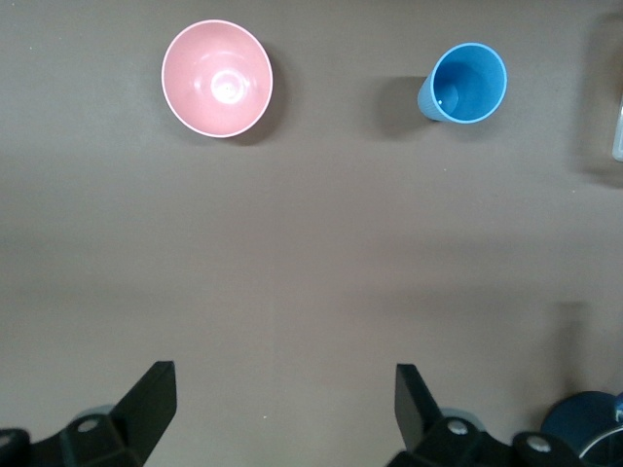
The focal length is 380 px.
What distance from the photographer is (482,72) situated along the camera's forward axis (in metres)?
0.434

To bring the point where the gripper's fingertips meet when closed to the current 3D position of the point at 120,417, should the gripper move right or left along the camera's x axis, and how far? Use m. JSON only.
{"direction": "left", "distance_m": 0.048}

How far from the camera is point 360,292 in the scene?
0.562 metres

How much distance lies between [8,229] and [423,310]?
2.061 ft

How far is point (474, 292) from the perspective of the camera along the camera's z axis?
1.839 feet

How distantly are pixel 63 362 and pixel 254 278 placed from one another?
1.110 ft

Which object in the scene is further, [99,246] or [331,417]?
[331,417]

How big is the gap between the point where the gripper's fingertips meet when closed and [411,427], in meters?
0.059

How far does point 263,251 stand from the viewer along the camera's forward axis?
1.809 feet

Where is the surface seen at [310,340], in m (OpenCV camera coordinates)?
(-0.006, 0.161, 0.578)

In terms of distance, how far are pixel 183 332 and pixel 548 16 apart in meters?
0.674

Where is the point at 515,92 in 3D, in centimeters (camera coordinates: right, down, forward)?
(27.2, -19.2, 50.5)

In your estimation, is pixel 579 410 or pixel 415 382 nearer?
pixel 415 382

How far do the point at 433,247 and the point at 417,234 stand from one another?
0.031m

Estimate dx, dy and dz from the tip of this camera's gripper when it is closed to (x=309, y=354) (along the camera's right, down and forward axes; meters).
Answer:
(0.003, 0.126, 0.419)

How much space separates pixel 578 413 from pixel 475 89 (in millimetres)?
487

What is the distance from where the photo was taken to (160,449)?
621 millimetres

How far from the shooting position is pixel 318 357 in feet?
1.916

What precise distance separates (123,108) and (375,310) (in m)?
0.461

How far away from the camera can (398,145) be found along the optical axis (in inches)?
20.49

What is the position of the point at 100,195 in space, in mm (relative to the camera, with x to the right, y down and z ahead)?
(-307, -57, 538)

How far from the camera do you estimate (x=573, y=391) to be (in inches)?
23.28

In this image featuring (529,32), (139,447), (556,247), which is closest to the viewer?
(139,447)

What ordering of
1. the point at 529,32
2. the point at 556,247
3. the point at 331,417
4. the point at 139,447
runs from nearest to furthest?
the point at 139,447 < the point at 529,32 < the point at 556,247 < the point at 331,417

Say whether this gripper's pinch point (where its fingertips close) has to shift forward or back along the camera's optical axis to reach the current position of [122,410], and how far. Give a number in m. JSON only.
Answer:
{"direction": "back", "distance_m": 0.050}

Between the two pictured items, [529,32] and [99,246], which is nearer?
[529,32]

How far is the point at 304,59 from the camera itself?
0.500 meters
